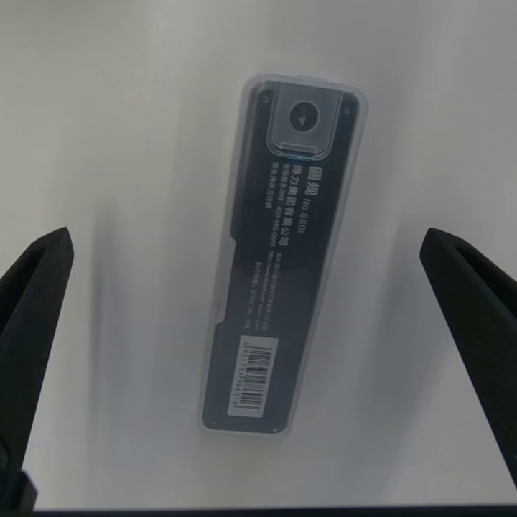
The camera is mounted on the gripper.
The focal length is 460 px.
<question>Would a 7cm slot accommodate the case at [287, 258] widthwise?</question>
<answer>Yes</answer>
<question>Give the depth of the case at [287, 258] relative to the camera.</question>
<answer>15.3cm</answer>
